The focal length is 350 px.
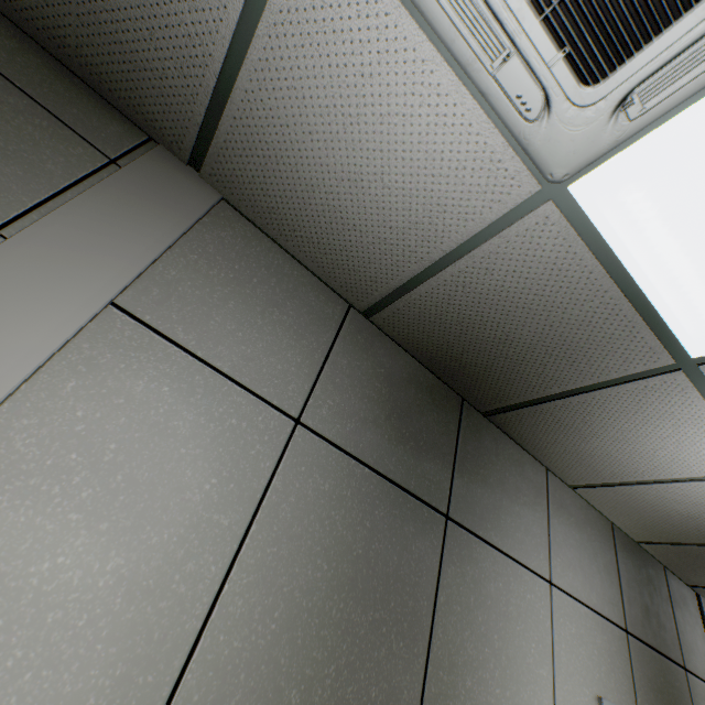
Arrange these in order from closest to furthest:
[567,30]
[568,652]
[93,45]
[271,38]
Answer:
[567,30]
[271,38]
[93,45]
[568,652]

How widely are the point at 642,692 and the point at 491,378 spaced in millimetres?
2295

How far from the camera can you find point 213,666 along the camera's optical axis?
99 centimetres

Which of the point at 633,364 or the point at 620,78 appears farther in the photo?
the point at 633,364

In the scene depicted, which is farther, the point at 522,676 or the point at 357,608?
the point at 522,676

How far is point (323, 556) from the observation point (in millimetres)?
1289

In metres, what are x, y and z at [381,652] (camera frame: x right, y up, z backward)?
(0.11, -1.10, -1.30)

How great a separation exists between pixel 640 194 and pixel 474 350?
90cm

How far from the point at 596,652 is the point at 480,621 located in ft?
3.56

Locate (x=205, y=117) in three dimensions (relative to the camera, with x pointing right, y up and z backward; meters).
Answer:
(-0.55, 0.88, -1.32)

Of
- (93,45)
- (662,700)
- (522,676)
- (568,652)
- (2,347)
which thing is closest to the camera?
(2,347)

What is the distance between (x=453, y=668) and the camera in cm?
146

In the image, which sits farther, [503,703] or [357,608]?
[503,703]

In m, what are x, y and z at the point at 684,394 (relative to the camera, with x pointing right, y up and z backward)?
(1.50, -0.19, -1.59)

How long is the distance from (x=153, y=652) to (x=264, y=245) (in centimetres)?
147

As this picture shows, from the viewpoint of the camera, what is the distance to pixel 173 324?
1.25m

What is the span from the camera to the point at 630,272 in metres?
1.25

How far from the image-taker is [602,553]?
251 centimetres

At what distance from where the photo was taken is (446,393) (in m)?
2.07

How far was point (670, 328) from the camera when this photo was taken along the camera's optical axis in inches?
53.9

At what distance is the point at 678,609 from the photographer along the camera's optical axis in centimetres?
295

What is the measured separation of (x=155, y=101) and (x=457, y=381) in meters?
1.86

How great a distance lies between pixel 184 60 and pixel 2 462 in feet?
4.34
